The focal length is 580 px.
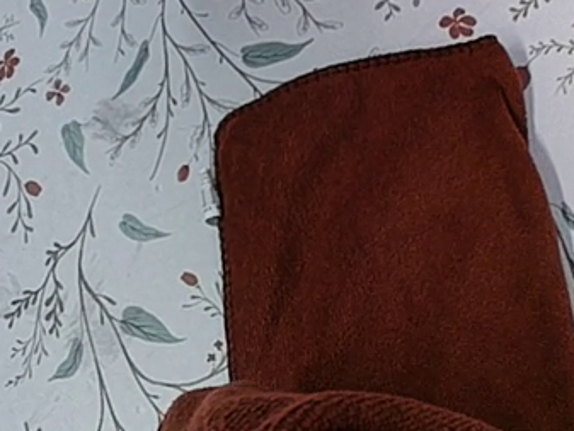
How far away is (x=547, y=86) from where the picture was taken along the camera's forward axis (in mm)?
242

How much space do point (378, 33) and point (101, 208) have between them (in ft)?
0.52

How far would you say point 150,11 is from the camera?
288mm

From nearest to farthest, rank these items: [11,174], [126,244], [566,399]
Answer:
[566,399] → [126,244] → [11,174]

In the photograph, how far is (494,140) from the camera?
0.23 meters

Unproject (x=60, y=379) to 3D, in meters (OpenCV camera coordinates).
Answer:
(-0.106, 0.080, 0.256)

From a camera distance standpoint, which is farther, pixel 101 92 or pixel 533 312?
pixel 101 92

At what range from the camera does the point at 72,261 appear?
0.27m

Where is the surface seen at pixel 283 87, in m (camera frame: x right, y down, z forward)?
(-0.001, -0.056, 0.249)

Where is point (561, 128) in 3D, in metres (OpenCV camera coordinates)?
(0.123, -0.036, 0.238)

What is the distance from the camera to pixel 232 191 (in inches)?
9.90

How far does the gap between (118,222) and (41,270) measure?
4.8 centimetres

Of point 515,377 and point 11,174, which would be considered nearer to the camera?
point 515,377

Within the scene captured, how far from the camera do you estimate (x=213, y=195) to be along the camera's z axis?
259mm

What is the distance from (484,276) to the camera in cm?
22.4

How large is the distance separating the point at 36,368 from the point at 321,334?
141 mm

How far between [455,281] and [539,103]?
0.294 ft

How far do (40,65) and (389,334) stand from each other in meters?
0.23

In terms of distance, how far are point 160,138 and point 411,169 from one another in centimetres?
11.9

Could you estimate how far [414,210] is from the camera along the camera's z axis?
0.769ft

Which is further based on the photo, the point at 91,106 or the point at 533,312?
the point at 91,106

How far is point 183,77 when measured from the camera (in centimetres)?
27.7

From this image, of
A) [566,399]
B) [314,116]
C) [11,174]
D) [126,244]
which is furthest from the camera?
[11,174]
